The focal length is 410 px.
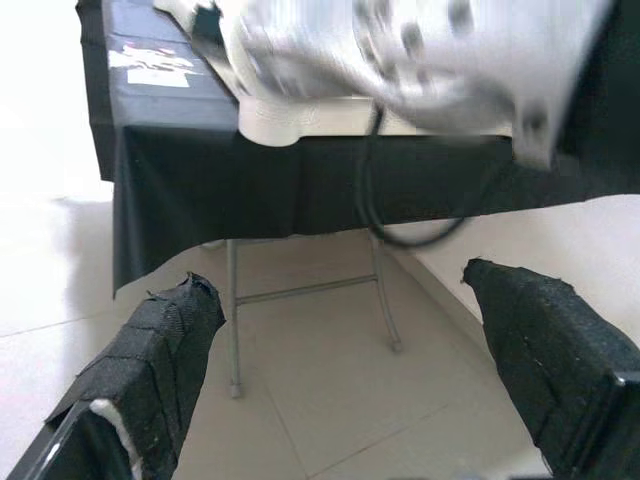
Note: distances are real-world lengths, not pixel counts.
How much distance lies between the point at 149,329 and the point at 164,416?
0.015m

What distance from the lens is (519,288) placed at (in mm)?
84

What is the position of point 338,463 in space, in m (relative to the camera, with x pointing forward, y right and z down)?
(0.829, 0.031, 0.462)

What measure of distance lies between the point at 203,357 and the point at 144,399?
28 mm

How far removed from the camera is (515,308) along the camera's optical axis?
8.3 centimetres

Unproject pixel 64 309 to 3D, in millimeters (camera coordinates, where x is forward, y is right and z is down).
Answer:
(963, -617, 170)

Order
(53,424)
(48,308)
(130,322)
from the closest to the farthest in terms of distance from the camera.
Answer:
(53,424)
(130,322)
(48,308)

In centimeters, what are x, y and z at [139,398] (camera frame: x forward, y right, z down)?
(6.3, -2.9, 2.5)

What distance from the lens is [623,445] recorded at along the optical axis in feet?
0.204

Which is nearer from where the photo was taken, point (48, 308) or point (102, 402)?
point (102, 402)

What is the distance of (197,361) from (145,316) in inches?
0.60

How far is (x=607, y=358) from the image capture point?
0.201 ft

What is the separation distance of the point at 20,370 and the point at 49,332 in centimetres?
9.7

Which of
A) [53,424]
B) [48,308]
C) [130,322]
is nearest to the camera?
[53,424]

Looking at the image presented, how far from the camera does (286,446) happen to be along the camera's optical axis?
0.833 meters

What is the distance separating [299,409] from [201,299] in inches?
34.60

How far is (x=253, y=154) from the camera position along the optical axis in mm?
372

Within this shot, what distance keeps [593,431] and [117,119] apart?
350 mm

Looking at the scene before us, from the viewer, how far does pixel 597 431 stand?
0.063 meters

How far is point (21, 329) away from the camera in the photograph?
90.4 centimetres

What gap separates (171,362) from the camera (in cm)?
7.2

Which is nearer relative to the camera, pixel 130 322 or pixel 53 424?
pixel 53 424
